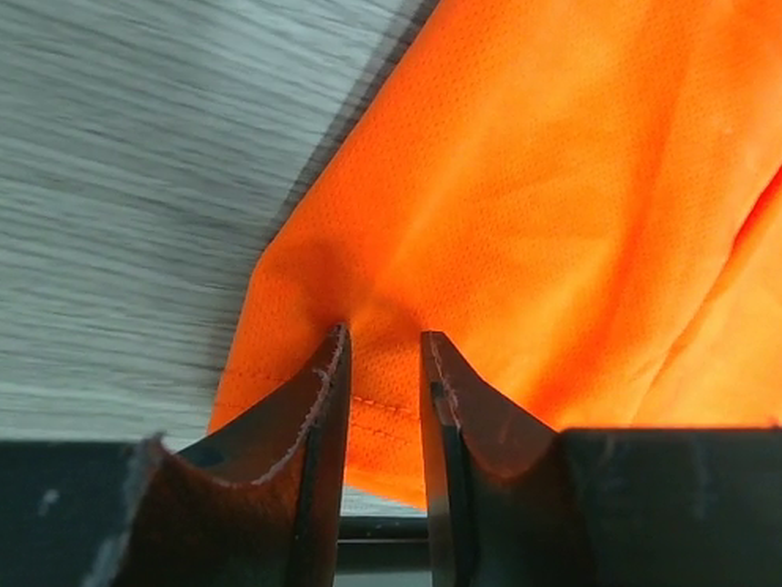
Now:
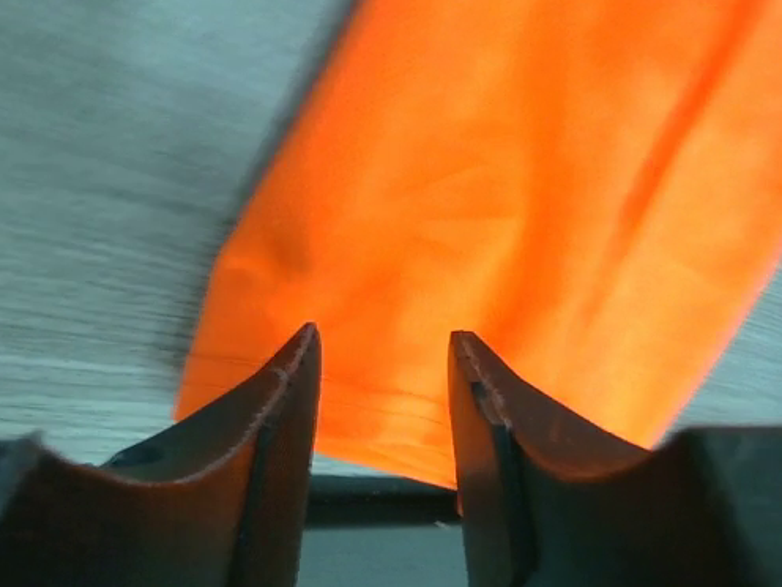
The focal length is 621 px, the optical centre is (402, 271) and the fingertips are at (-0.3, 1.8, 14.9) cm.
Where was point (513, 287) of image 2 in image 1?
[593, 318]
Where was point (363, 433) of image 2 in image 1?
[401, 468]
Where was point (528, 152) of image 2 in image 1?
[628, 164]
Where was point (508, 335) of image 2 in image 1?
[582, 370]
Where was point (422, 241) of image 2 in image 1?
[492, 259]
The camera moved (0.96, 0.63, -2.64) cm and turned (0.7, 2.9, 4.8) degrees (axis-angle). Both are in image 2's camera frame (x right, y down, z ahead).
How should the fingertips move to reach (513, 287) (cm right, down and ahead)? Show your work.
Same point in image 1: (593, 318)
Lens distortion: small
Without the rotation = (593, 318) rotated by (-0.7, -2.9, -4.8) degrees = (563, 310)
Shift in x = 563 − 513 = 50 px
Pixels from centre = 563 − 402 = 161 px
Depth = (focal length × move right − pixels from centre × move ahead) / shift = (621 × 0.96 − 161 × (-2.64)) / 50 = (596.16 − (-425.04)) / 50 = 1021.2 / 50 = 20.4 cm
Right of the camera = (x − centre x) × depth / focal length = (513 − 402) × 20.4 / 621 = 3.6 cm
Down from the camera = (y − centre y) × depth / focal length = (287 − 271) × 20.4 / 621 = 0.5 cm
From the fingertips = (right, down, depth) − fingertips = (3.6, 0.5, 20.4) − (-0.3, 1.8, 14.9) = (3.9, -1.3, 5.5) cm
Is that point where the fingertips would close? no
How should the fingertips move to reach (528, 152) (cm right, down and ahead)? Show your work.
Same point in image 1: (628, 164)
Lens distortion: small
Without the rotation = (628, 164) rotated by (-0.7, -2.9, -4.8) degrees = (583, 157)
Shift in x = 583 − 528 = 55 px
Pixels from centre = 583 − 402 = 181 px
Depth = (focal length × move right − pixels from centre × move ahead) / shift = (621 × 0.96 − 181 × (-2.64)) / 55 = (596.16 − (-477.84)) / 55 = 1074 / 55 = 19.5 cm
Right of the camera = (x − centre x) × depth / focal length = (528 − 402) × 19.5 / 621 = 4.0 cm
Down from the camera = (y − centre y) × depth / focal length = (152 − 271) × 19.5 / 621 = -3.7 cm
From the fingertips = (right, down, depth) − fingertips = (4.0, -3.7, 19.5) − (-0.3, 1.8, 14.9) = (4.3, -5.5, 4.6) cm
Is that point where the fingertips would close? no
